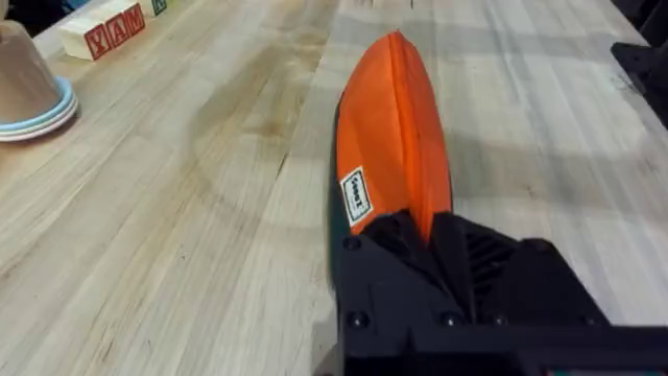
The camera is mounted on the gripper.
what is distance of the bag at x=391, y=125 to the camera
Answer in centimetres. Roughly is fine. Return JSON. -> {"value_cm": 22}
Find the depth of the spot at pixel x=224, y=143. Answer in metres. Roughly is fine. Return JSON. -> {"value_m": 0.33}
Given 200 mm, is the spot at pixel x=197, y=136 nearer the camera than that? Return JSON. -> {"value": false}
